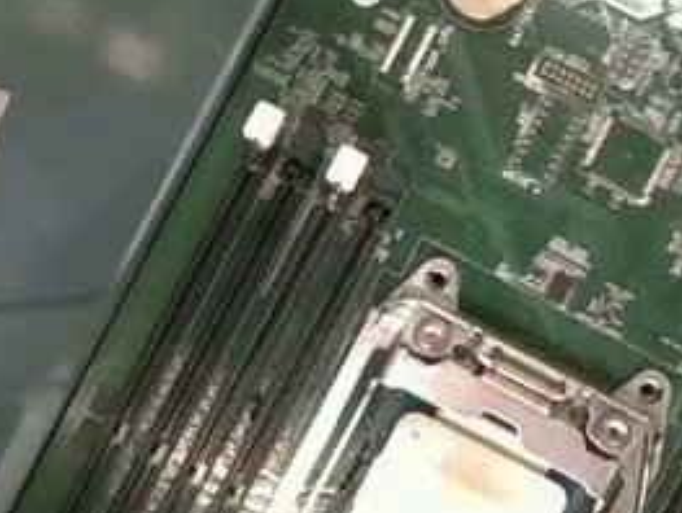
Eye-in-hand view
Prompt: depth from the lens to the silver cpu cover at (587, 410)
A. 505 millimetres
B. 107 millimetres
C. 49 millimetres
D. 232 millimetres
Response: D.

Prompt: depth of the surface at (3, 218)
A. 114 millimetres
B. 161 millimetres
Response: B.

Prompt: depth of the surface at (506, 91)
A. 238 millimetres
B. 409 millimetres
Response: A.

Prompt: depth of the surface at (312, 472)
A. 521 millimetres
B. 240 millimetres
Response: B.

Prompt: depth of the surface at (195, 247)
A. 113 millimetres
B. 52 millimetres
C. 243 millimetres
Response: C.

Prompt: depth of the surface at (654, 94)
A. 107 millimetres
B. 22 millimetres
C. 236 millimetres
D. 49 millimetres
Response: C.

